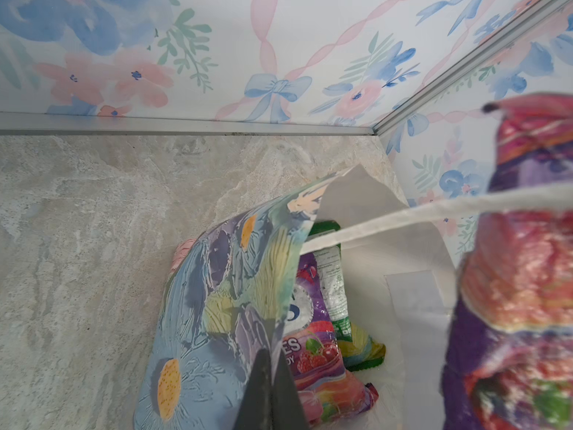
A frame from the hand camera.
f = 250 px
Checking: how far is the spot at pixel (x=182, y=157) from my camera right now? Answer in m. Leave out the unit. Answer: 0.376
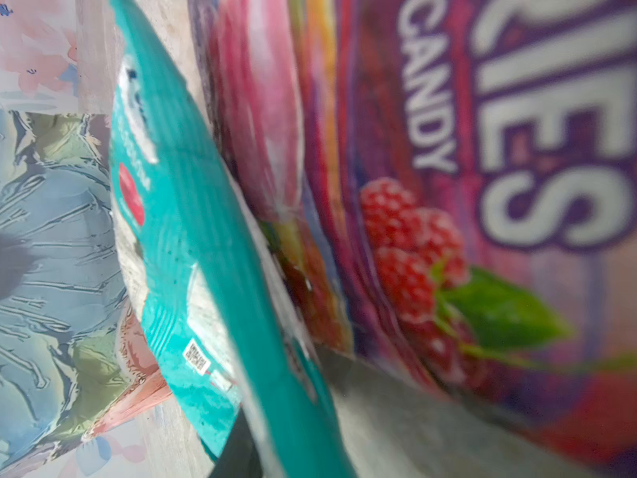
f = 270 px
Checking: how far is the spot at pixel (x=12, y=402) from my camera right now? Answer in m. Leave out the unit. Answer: 0.106
